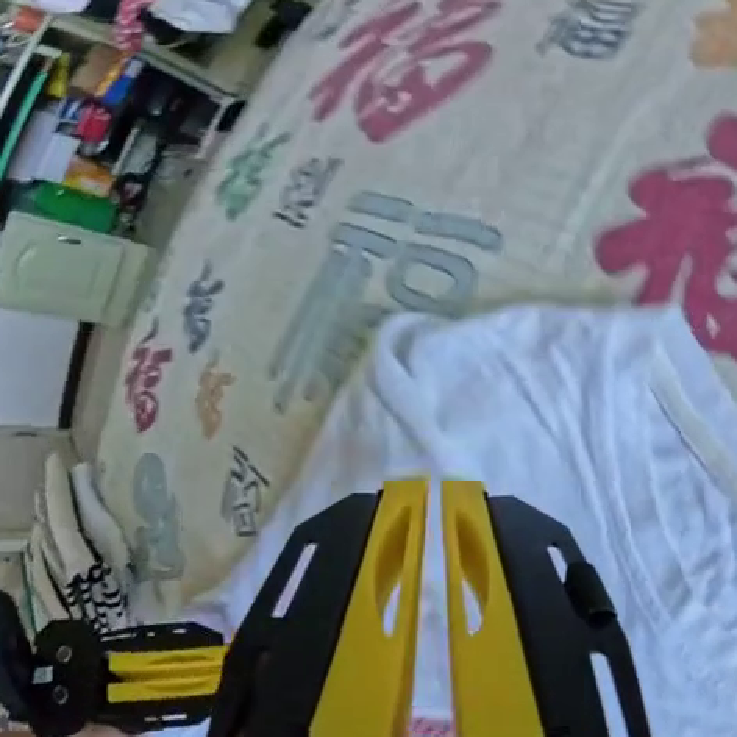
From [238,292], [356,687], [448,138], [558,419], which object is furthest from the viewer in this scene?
[238,292]

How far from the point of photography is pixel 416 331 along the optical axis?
250 millimetres

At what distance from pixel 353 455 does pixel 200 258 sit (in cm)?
32.2

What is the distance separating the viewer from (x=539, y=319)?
20.5 cm

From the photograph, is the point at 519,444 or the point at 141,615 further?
the point at 141,615

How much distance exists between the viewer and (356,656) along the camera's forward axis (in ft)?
0.205

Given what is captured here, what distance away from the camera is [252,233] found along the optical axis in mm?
403

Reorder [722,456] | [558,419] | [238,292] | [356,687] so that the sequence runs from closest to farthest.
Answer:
[356,687], [722,456], [558,419], [238,292]

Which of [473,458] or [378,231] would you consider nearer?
[473,458]

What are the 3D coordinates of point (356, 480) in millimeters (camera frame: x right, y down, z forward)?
(-8, 65, 253)

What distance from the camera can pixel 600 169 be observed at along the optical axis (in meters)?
0.201

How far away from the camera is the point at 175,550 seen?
0.401 metres

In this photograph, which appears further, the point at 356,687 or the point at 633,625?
the point at 633,625

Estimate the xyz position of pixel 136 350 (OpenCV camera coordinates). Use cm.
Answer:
(-30.2, -3.7, 54.9)

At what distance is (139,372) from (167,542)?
0.724ft

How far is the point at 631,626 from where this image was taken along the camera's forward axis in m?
0.140

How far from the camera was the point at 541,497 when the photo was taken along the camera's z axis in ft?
0.601

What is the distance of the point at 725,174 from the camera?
0.158m

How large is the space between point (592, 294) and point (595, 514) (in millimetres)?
102

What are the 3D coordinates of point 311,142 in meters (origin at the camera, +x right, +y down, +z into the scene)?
(-0.054, -0.201, 0.378)

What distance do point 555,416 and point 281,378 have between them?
0.201 metres

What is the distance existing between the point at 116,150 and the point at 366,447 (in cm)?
227.7

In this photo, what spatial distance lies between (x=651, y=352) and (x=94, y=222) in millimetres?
2172
